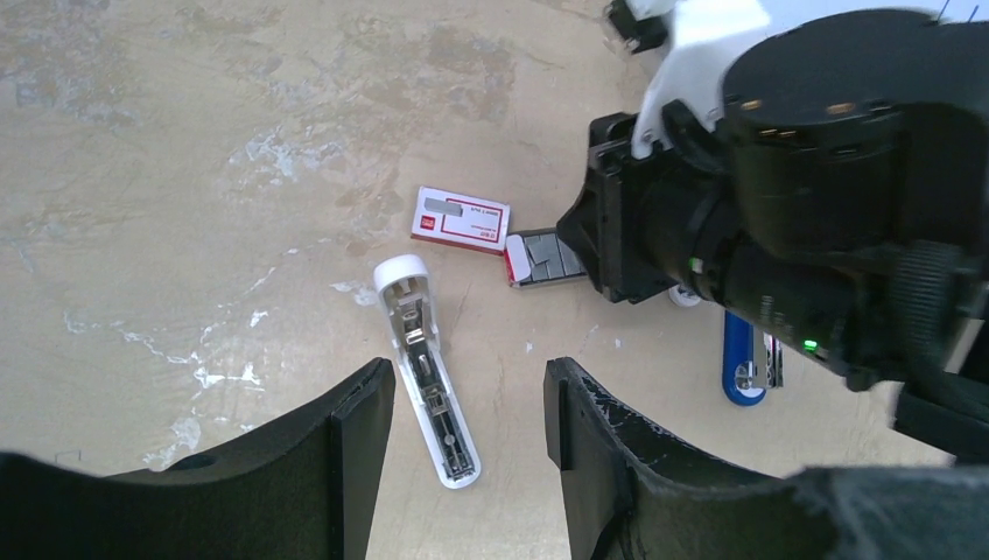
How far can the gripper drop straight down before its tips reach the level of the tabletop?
around 21.6 cm
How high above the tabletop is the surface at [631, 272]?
around 12.9 cm
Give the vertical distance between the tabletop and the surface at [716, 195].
around 18.6 cm
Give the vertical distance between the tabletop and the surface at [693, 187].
around 17.6 cm
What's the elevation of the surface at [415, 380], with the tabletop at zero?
around 2.2 cm
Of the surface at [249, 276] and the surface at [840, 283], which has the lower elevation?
the surface at [249, 276]
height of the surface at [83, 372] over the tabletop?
around 0.0 cm
